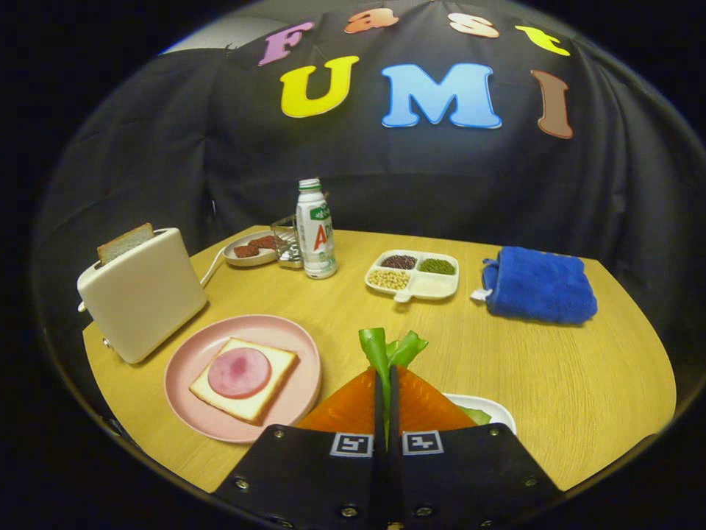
Along the viewing direction, how far away is pixel (x=409, y=108)? -> Roughly 56.4 cm.
is pixel (x=421, y=271) more distant from the lens than pixel (x=505, y=307)
Answer yes or no. -> Yes.
how far away is pixel (x=443, y=210) from the camera in this shot -> Close to 66.2 cm.
Estimate the distance from the camera to pixel (x=593, y=302). -> It's roughly 22.6 cm from the lens.
Please report the distance between the lens and pixel (x=543, y=333). -> Somewhere near 25.7 cm.
